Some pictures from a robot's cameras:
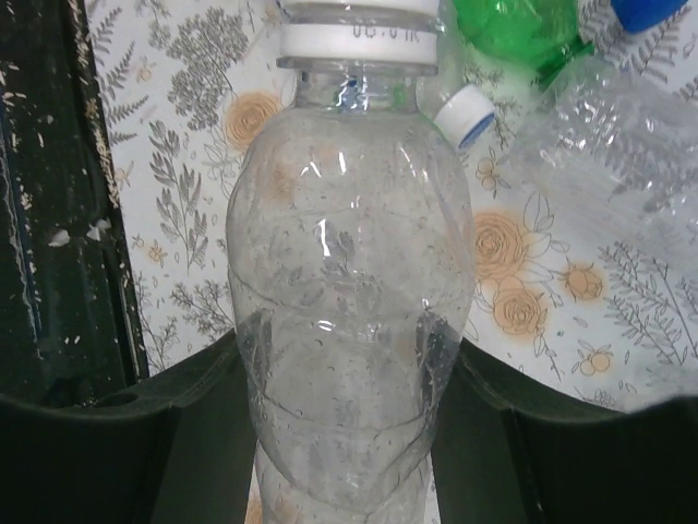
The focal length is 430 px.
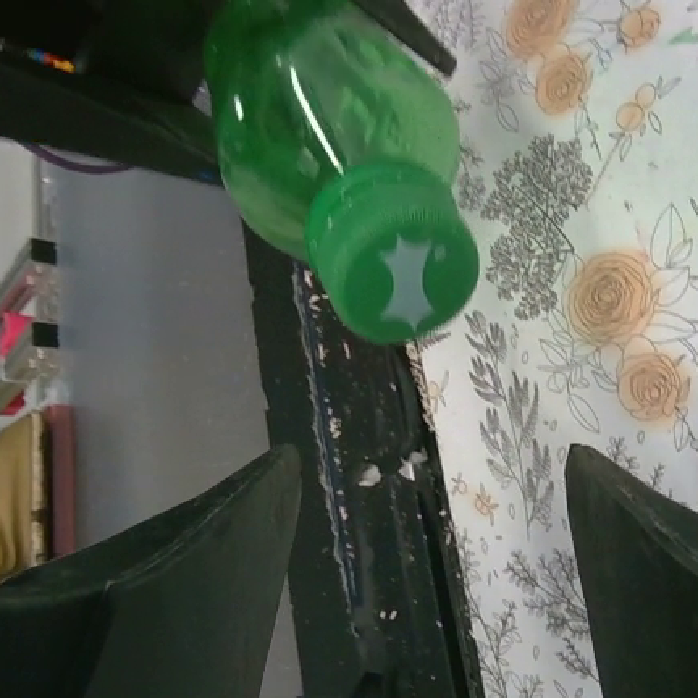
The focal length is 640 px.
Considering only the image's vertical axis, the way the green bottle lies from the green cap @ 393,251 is up.
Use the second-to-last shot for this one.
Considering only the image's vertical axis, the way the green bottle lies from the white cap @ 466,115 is up.
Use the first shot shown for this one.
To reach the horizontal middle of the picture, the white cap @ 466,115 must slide left.
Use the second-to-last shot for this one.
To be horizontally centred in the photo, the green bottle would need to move left.
